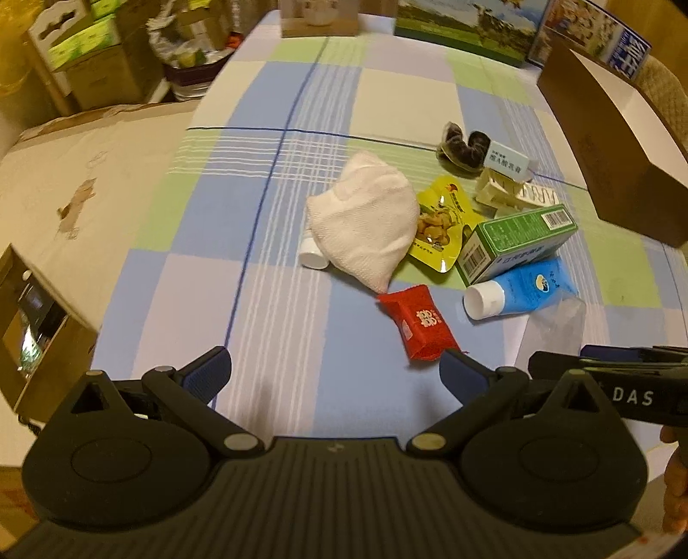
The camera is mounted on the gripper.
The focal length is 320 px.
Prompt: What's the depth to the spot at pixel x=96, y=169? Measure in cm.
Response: It's 65.9 cm away.

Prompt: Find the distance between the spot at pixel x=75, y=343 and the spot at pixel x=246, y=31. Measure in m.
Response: Looks like 1.529 m.

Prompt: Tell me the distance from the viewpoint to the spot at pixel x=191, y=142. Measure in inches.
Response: Approximately 12.7 in.

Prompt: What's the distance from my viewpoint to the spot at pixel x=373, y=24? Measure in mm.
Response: About 498 mm.

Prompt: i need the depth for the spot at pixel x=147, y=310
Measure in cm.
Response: That's 23.1 cm.

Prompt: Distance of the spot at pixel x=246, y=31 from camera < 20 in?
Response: No.

